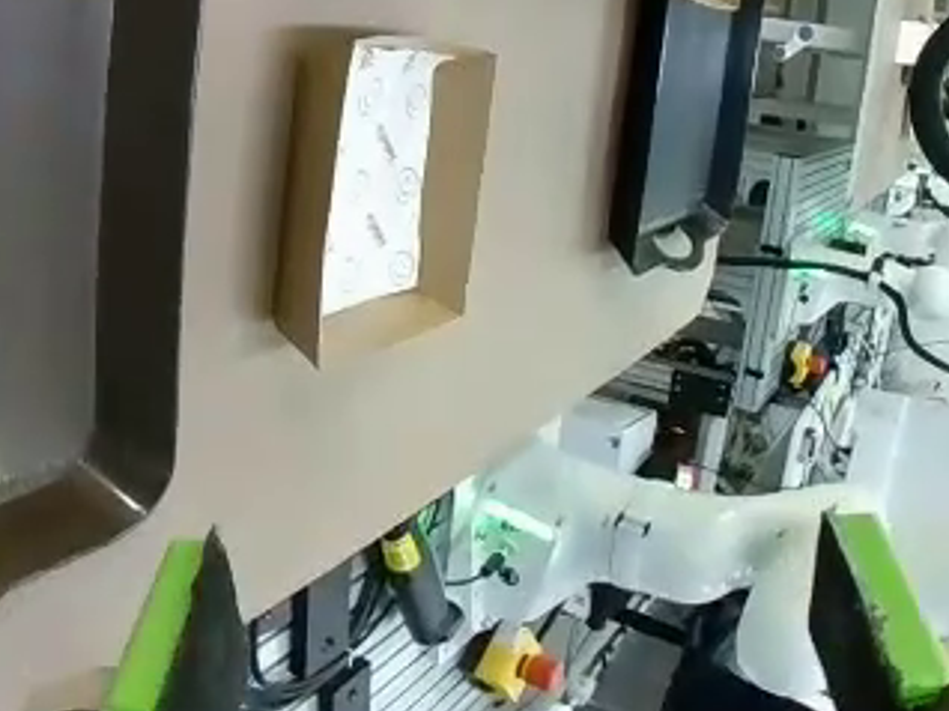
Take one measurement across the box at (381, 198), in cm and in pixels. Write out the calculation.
Real size ≈ 15.1 cm
Edge pixels: (365, 349), (400, 38)
Size in pixels = √((400 − 365)² + (349 − 38)²) = 313 px
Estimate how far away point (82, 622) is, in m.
0.384
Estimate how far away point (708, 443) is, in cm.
265.0
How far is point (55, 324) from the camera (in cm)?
35.1
